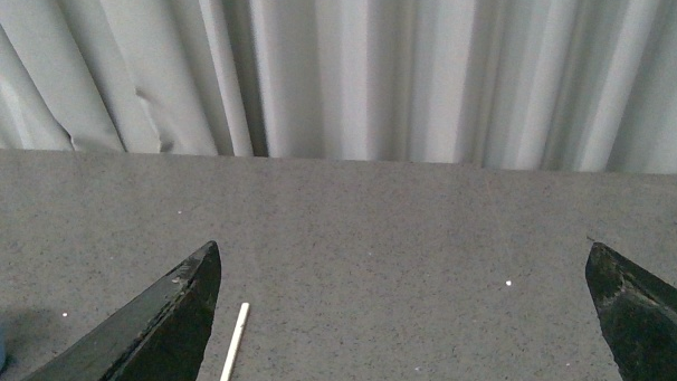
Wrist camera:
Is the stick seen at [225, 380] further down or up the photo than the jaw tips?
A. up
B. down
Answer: B
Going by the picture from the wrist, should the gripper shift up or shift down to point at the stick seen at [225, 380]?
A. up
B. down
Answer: B
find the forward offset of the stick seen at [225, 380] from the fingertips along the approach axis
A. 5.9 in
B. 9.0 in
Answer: A
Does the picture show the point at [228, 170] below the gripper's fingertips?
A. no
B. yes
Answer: A
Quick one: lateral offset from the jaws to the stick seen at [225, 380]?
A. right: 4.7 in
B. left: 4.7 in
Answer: B
